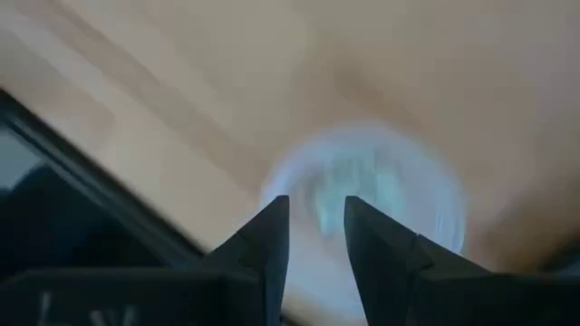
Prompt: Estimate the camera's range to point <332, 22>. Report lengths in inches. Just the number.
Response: 7.1

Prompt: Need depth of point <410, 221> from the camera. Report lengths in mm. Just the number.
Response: 201

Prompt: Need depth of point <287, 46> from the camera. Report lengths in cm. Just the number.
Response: 18.9

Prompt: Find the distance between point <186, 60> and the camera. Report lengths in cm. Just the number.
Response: 20.5

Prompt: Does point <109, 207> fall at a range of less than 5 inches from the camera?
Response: no

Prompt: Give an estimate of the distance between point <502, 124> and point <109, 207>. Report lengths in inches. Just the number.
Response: 11.5

